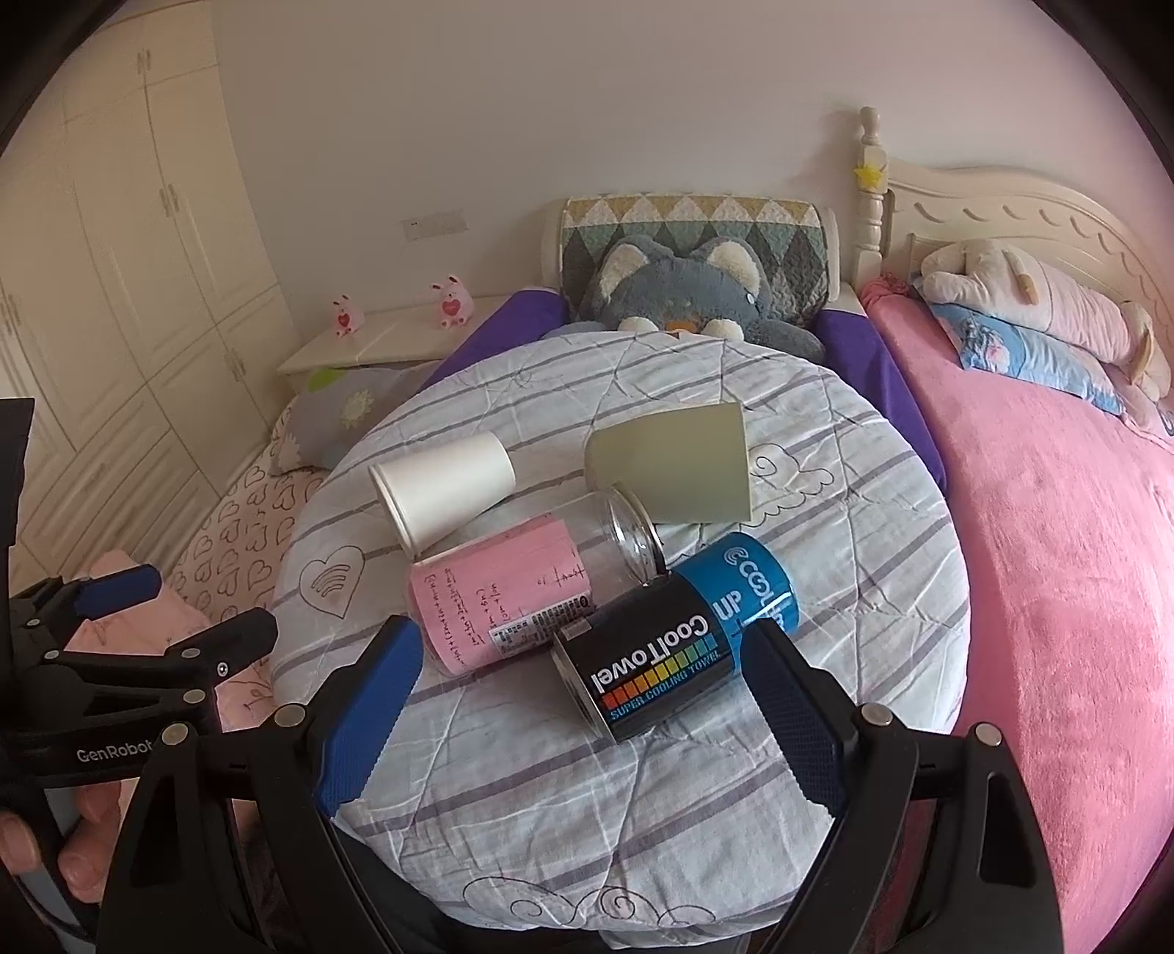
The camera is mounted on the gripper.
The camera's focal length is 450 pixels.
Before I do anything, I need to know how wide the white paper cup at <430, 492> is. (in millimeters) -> approx. 57 mm
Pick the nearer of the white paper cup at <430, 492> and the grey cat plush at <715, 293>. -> the white paper cup
